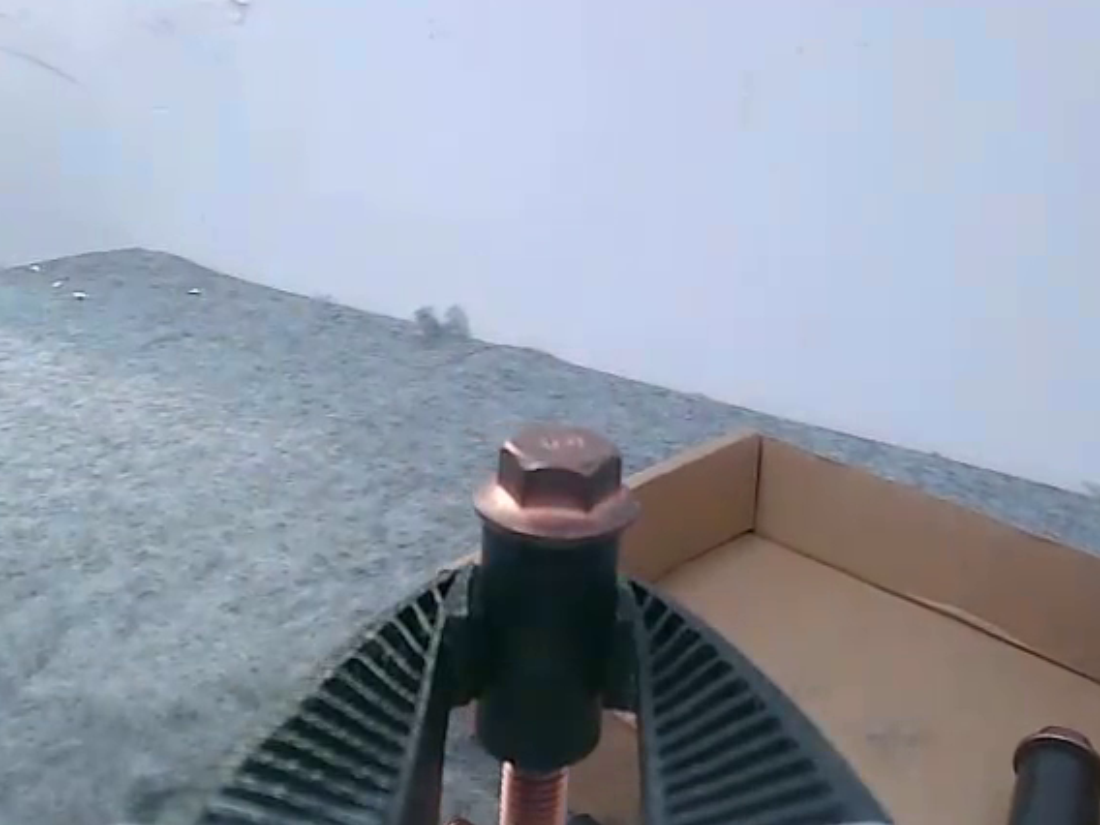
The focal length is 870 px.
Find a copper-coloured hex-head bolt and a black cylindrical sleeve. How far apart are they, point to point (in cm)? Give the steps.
Copper-coloured hex-head bolt: pixel (554, 481), depth ~ 10.7 cm
Black cylindrical sleeve: pixel (541, 653), depth ~ 11.3 cm
Offset across the image ~ 2.3 cm
Depth offset = 11.3 - 10.7 = 0.6 cm
Straight-line distance = sqrt(offset across the image**2 + depth offset**2) = sqrt(2.3**2 + 0.6**2) = 2.4 cm
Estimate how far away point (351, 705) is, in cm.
9.2
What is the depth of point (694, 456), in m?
0.29
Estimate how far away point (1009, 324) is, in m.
0.39
